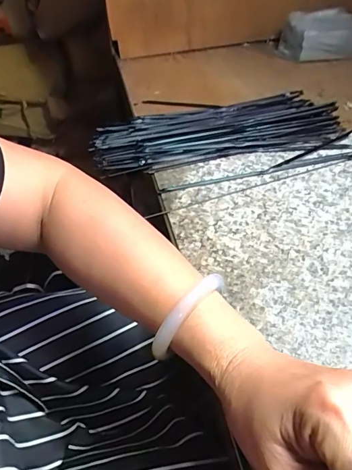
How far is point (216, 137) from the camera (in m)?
0.46
